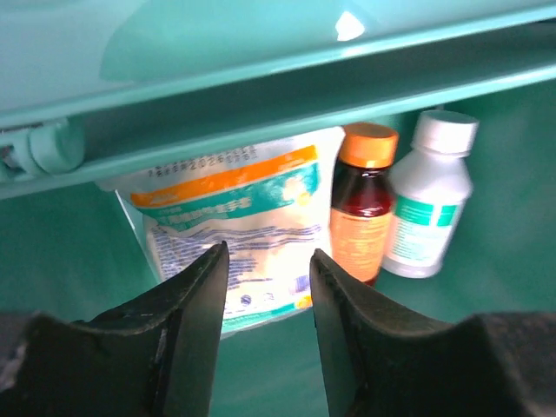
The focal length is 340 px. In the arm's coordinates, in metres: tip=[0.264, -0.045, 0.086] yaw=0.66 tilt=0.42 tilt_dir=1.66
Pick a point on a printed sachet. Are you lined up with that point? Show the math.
Printed sachet: at (230, 217)
Going straight down, the gripper lands at: (263, 241)
Offset right in the image ≈ -0.014 m
Offset up in the image ≈ 0.016 m
Image right, in the arm's axes = (cos(yaw), sin(yaw)) = (cos(0.66), sin(0.66)) = (0.790, 0.613)
Image up, in the arm's axes = (-sin(yaw), cos(yaw)) = (-0.613, 0.790)
Move = offset right · image right + offset up · image up = -0.014 · (0.790, 0.613) + 0.016 · (-0.613, 0.790) = (-0.021, 0.004) m
Target = tip + move = (0.264, -0.045) + (-0.021, 0.004) = (0.243, -0.041) m
Distance to move = √((-0.021)² + 0.004²) = 0.021 m
Lined up (within 0.02 m)? 0.021 ≥ 0.02, so no
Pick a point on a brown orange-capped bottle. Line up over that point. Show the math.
Brown orange-capped bottle: at (360, 213)
Going straight down, the gripper lands at: (263, 241)
Offset right in the image ≈ 0.057 m
Offset up in the image ≈ -0.001 m
Image right, in the arm's axes = (cos(yaw), sin(yaw)) = (cos(0.66), sin(0.66)) = (0.790, 0.613)
Image up, in the arm's axes = (-sin(yaw), cos(yaw)) = (-0.613, 0.790)
Move = offset right · image right + offset up · image up = 0.057 · (0.790, 0.613) + (-0.001) · (-0.613, 0.790) = (0.046, 0.034) m
Target = tip + move = (0.264, -0.045) + (0.046, 0.034) = (0.310, -0.011) m
Distance to move = √(0.046² + 0.034²) = 0.057 m
Lined up already (within 0.02 m)? 0.057 ≥ 0.02, so no
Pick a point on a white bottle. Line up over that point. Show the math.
White bottle: at (430, 204)
Going straight down, the gripper lands at: (263, 241)
Offset right in the image ≈ 0.099 m
Offset up in the image ≈ -0.001 m
Image right, in the arm's axes = (cos(yaw), sin(yaw)) = (cos(0.66), sin(0.66)) = (0.790, 0.613)
Image up, in the arm's axes = (-sin(yaw), cos(yaw)) = (-0.613, 0.790)
Move = offset right · image right + offset up · image up = 0.099 · (0.790, 0.613) + (-0.001) · (-0.613, 0.790) = (0.079, 0.060) m
Target = tip + move = (0.264, -0.045) + (0.079, 0.060) = (0.343, 0.015) m
Distance to move = √(0.079² + 0.060²) = 0.099 m
Lined up already (within 0.02 m)? 0.099 ≥ 0.02, so no
